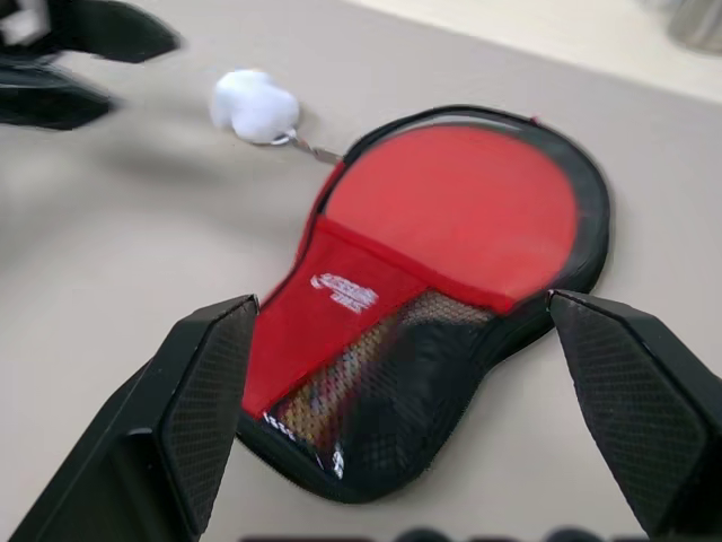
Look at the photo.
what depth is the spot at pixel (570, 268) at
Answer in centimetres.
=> 25.5 centimetres
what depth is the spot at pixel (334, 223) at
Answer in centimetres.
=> 27.6 centimetres
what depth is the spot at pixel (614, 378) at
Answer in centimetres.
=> 7.8 centimetres
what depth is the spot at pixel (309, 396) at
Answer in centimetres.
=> 21.8 centimetres
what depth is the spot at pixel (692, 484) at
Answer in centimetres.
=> 6.1 centimetres
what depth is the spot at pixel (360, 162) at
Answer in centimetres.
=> 31.1 centimetres
